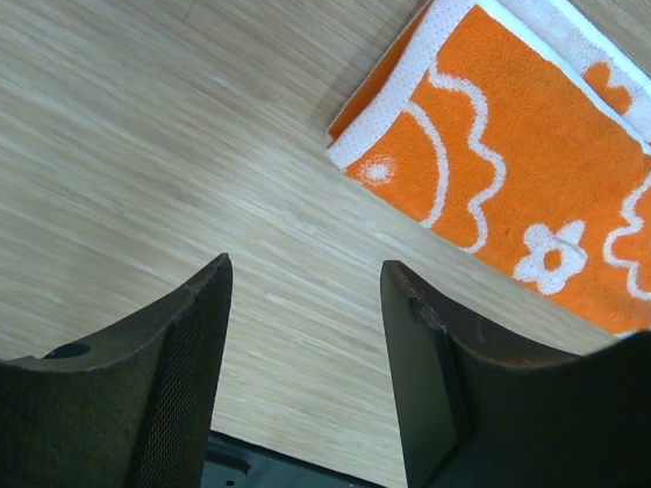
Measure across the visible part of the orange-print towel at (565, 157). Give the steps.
Real size ≈ 13.2 cm
Opposite edges: (479, 257), (641, 71)
Size in pixels = √((641 - 479)² + (257 - 71)²) = 247 px
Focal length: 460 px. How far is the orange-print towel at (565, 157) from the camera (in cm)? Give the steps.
Distance from the camera = focal length · real size / size in pixels = 460 · 13.2 / 247 = 24.6 cm
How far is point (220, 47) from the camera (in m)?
0.21
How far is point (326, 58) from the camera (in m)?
0.22
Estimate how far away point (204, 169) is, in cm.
23.9
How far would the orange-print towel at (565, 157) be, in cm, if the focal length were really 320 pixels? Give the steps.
Distance from the camera = focal length · real size / size in pixels = 320 · 13.2 / 247 = 17.1 cm
